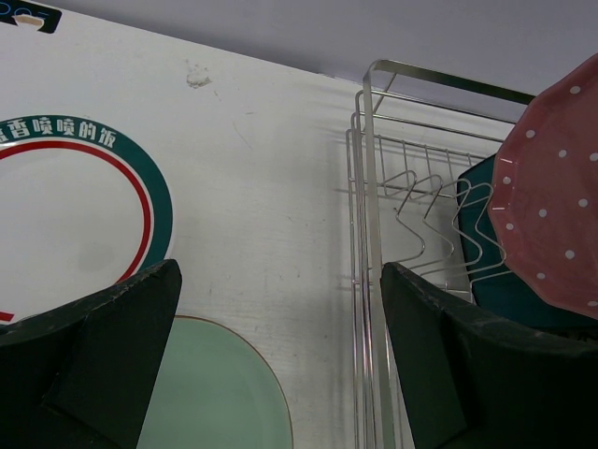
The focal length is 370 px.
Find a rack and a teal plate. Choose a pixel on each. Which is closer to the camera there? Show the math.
Rack: at (412, 145), depth ≈ 45.2 cm
Teal plate: at (217, 398), depth ≈ 29.5 cm
Comparison: 29.5 < 45.2
Answer: teal plate
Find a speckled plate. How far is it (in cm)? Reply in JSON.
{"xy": [543, 210], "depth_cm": 30.5}
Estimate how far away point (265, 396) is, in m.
0.30
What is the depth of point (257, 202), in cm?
37.4
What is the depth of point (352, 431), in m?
0.32
